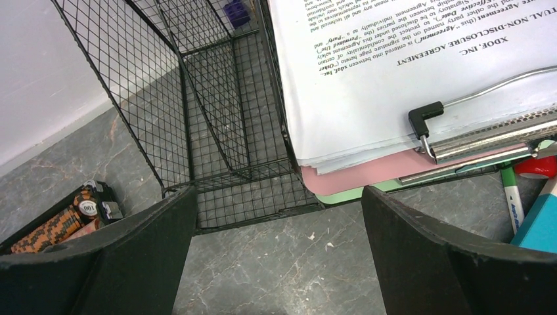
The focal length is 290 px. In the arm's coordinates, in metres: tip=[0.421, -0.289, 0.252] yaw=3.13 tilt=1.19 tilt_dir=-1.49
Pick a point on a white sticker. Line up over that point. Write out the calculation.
White sticker: pixel (87, 206)
Spot straight below the gripper: (321, 223)
Gap right in the image ≈ -0.340 m
Gap up in the image ≈ 0.029 m
Image right, in the arm's axes = (cos(yaw), sin(yaw)) = (cos(3.13), sin(3.13)) = (-1.000, 0.012)
Image up, in the arm's axes = (-sin(yaw), cos(yaw)) = (-0.012, -1.000)
Move = gap right * image right + gap up * image up = -0.340 * (-1.000, 0.012) + 0.029 * (-0.012, -1.000) = (0.340, -0.033) m
Target = tip + move = (0.421, -0.289) + (0.340, -0.033) = (0.761, -0.322) m
Length of the move = sqrt(0.340^2 + (-0.033)^2) = 0.342 m
Lined up to begin with (within 0.02 m)? 0.342 >= 0.02, so no
